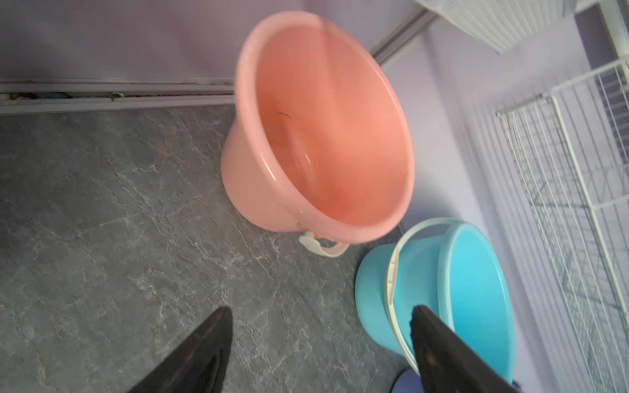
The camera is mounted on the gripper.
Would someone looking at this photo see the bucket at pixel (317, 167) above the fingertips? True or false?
true
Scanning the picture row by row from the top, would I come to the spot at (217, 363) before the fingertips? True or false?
false
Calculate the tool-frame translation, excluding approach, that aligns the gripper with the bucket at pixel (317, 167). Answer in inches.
right: 0.1, down: 2.0
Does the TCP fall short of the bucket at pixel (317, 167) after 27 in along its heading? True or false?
false
